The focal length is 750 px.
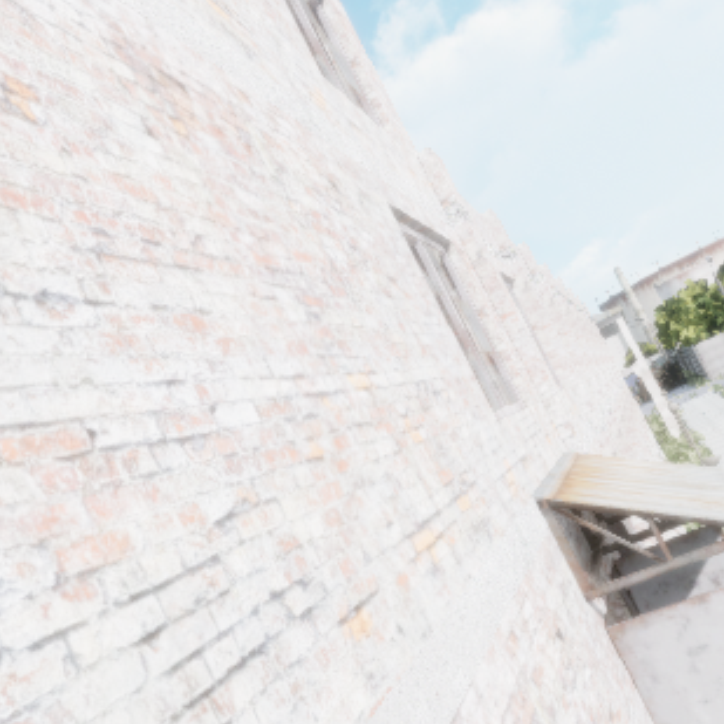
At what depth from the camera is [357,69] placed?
32.2ft

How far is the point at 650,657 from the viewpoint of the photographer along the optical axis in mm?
6299

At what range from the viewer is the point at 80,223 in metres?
2.36

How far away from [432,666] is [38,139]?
242cm

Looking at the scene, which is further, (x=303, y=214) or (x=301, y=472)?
(x=303, y=214)

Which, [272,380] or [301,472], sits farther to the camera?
[272,380]

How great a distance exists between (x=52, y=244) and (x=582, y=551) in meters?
6.24

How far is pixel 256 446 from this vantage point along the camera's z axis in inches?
103

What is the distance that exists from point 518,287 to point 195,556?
12851 millimetres

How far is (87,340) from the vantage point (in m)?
2.09

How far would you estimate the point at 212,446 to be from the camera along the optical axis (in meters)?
2.37

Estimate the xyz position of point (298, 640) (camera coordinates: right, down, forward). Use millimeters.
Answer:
(-201, 875, 2239)

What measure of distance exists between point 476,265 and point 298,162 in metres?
5.37

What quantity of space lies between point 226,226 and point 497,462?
3275 millimetres

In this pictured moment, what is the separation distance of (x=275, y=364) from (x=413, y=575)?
113 cm

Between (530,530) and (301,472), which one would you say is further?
(530,530)

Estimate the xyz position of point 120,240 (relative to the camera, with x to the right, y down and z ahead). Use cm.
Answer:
(-81, -39, 253)

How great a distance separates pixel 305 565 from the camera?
251cm

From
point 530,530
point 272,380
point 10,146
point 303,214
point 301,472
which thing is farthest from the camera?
point 530,530

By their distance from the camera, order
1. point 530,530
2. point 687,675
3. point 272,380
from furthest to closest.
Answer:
point 687,675 > point 530,530 > point 272,380

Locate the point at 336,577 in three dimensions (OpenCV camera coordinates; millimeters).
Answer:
(-99, 795, 2654)

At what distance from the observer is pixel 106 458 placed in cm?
190

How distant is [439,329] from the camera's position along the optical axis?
6321 mm
